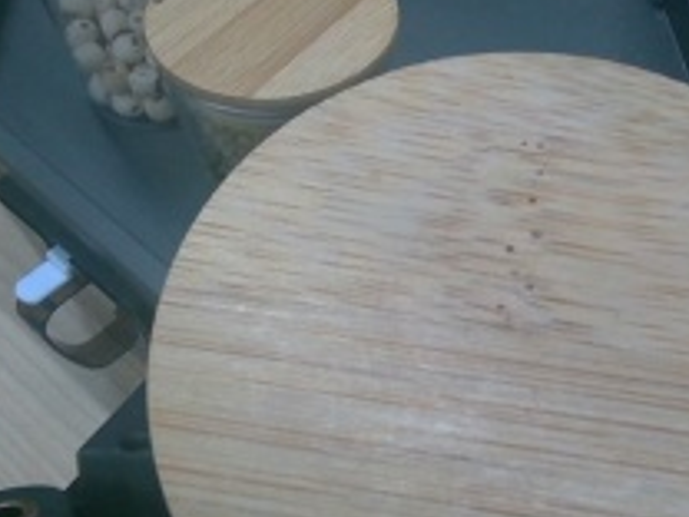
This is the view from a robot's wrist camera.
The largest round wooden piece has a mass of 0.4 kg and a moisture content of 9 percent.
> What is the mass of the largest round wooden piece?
0.4 kg
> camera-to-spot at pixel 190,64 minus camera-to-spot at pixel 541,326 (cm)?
13.3 cm
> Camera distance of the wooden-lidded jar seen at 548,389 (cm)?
5.0 cm
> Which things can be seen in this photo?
Round wooden lids, a glass jar, a container of pale round beads, a dark grey surface, and a small white object beside a dark loop.
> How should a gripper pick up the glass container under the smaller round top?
Grip it gently around its glass sides and keep it upright, rather than lifting it by the top, which may come off.
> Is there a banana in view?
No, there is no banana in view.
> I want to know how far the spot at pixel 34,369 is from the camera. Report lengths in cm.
36.2 cm
